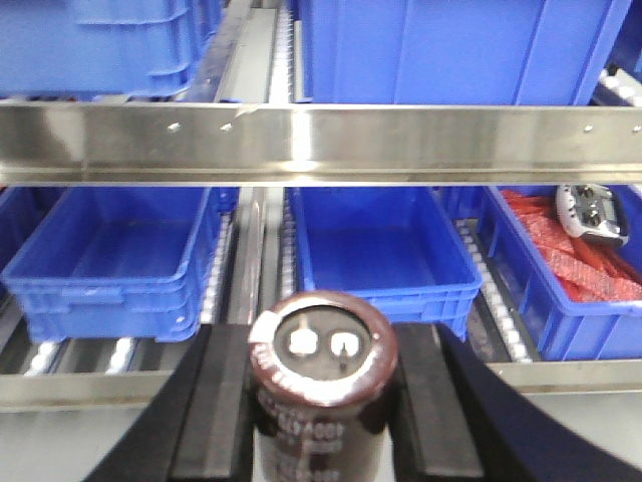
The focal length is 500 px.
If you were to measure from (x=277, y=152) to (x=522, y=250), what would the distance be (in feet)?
1.847

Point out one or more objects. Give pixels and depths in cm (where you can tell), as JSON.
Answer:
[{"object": "grey controller", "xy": [596, 213]}, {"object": "capacitor", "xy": [324, 346], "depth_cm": 9.7}, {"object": "roller lane", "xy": [215, 282], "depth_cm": 109.9}, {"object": "shelf", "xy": [322, 141], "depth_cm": 57.9}]

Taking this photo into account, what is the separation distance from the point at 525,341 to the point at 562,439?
105.6 cm

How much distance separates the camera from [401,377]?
0.096 m

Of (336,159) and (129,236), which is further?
(129,236)

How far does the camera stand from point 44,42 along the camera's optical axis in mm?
549

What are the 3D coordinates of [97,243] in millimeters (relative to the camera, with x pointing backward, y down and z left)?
(-1209, 38, 532)

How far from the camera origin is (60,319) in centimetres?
96.7

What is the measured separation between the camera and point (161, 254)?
118.8cm

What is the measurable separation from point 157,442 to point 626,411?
1.500 metres

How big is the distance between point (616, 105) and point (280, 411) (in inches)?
29.93

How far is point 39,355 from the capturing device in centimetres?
99.5

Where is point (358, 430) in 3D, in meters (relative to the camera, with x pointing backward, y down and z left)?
(-0.093, 0.037, -0.007)

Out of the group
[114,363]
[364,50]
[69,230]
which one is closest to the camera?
[364,50]

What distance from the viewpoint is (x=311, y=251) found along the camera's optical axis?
3.964 ft

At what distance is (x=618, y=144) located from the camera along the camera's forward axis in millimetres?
604

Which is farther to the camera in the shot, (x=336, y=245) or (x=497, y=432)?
(x=336, y=245)

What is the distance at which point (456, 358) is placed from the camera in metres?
0.096
